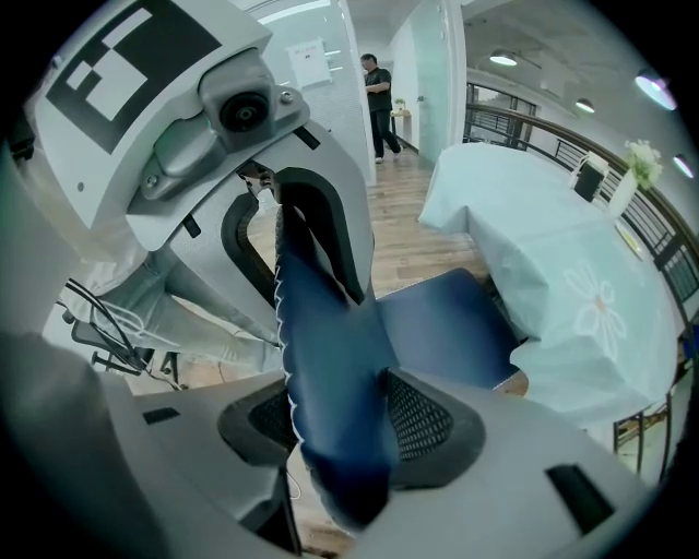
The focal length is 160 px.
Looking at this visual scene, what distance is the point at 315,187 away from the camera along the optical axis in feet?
0.305

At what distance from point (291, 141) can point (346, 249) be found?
0.078 metres

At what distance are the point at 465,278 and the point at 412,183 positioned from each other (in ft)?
5.852

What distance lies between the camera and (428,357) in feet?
1.309

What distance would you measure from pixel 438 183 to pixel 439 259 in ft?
2.867

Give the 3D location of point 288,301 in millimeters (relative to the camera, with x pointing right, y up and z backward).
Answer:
(-27, -7, -70)

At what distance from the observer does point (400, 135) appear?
2.953 m

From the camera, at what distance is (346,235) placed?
107 mm

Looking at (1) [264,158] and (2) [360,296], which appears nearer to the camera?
(1) [264,158]

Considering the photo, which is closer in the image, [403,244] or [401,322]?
[401,322]

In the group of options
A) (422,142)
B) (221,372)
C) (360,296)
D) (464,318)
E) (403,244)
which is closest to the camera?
(360,296)

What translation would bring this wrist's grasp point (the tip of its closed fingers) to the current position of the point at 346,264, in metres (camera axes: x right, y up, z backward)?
(0.005, 0.068, -0.005)

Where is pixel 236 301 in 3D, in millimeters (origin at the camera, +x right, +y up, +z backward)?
(-74, -10, -95)

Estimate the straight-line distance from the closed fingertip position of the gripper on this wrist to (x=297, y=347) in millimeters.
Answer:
55

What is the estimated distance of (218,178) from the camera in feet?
0.219

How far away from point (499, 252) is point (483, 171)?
0.250 meters

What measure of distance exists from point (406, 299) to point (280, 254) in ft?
1.564

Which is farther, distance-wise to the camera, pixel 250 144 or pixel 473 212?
pixel 473 212

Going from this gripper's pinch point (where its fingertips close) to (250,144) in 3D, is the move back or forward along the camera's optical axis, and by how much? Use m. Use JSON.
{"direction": "back", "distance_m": 0.039}

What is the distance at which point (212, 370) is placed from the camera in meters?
0.844

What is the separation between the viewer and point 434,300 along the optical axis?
48.9cm

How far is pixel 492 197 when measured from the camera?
214 mm

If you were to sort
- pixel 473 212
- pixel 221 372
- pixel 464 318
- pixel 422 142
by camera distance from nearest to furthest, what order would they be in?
pixel 473 212 → pixel 464 318 → pixel 221 372 → pixel 422 142

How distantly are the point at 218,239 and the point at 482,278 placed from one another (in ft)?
4.179

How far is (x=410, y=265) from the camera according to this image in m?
1.078

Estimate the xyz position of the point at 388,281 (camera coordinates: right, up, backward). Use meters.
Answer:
(0.246, 0.031, -1.045)

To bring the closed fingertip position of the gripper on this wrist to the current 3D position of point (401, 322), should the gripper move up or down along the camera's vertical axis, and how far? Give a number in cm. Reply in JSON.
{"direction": "down", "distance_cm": 5.7}
